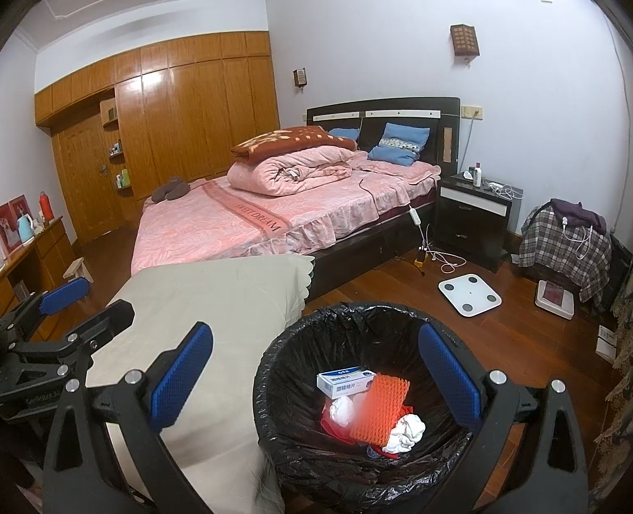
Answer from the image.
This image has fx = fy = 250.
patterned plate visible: No.
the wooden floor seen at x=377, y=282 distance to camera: 1355 mm.
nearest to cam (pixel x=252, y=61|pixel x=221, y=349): Pixel x=221, y=349.
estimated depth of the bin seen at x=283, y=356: 369 mm.
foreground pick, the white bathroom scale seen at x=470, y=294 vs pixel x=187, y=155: The white bathroom scale seen at x=470, y=294.
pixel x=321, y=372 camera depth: 440 mm.
